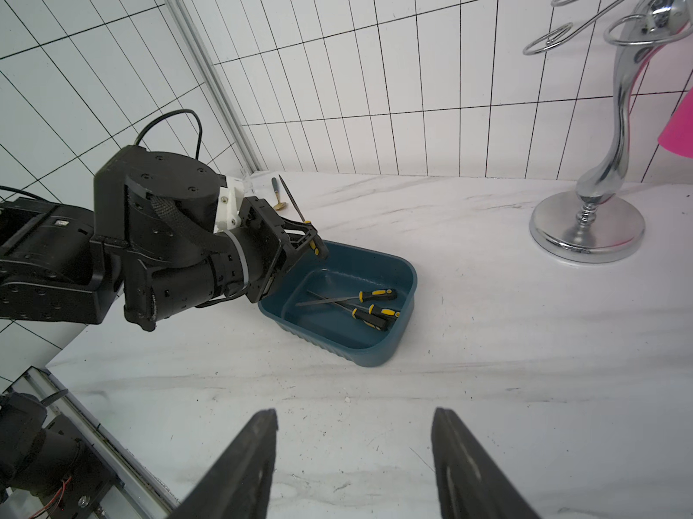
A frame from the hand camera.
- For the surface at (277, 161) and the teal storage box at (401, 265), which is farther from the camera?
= surface at (277, 161)
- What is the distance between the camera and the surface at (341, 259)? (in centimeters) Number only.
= 52.3
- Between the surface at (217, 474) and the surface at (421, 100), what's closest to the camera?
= surface at (217, 474)
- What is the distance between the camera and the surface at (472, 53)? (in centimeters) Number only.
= 52.6
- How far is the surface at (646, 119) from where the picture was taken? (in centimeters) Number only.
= 46.0
